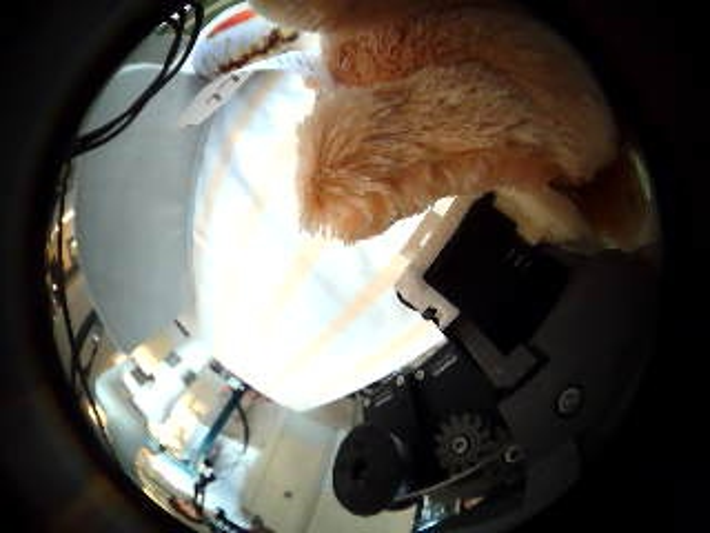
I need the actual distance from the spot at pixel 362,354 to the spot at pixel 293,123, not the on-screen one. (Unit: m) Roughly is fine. About 0.24 m, straight-line.
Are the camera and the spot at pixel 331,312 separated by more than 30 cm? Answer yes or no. no
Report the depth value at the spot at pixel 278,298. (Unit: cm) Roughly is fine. Close to 17 cm.
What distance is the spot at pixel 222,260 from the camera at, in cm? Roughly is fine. Looks like 17 cm.
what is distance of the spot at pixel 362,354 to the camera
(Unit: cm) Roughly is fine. Looks like 18 cm.
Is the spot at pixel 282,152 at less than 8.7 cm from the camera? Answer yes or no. no
